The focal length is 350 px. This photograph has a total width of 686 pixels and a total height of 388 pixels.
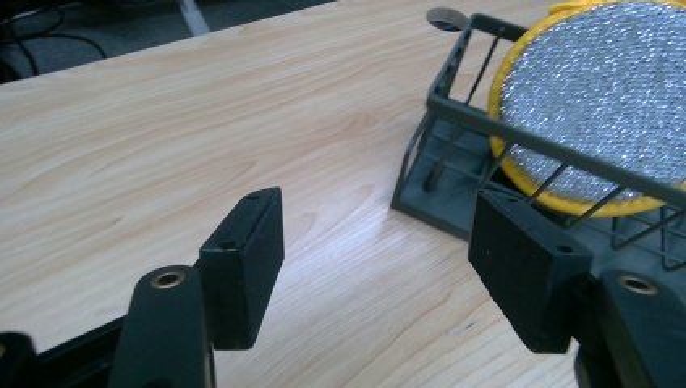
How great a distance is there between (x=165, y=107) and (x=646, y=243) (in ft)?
1.25

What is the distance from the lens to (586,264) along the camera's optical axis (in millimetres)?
68

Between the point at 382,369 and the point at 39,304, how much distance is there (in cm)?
20.3

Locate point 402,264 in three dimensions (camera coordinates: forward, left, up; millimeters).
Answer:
(233, -40, -47)

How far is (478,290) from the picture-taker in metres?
0.23

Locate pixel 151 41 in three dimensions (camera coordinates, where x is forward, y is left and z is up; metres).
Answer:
(1.338, 0.732, 0.587)

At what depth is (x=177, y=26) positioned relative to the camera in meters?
1.40

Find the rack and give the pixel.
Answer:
(453, 104)

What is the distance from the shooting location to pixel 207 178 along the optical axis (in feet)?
0.85

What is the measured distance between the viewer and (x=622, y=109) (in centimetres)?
18.9

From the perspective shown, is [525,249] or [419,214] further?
[419,214]

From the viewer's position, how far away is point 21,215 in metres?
0.23

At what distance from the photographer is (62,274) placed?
0.702ft

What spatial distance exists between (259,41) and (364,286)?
0.874 ft

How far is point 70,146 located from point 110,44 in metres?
1.34

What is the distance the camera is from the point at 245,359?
7.68 inches

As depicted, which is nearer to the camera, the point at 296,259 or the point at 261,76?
the point at 296,259

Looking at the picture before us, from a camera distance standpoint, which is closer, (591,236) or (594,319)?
(594,319)
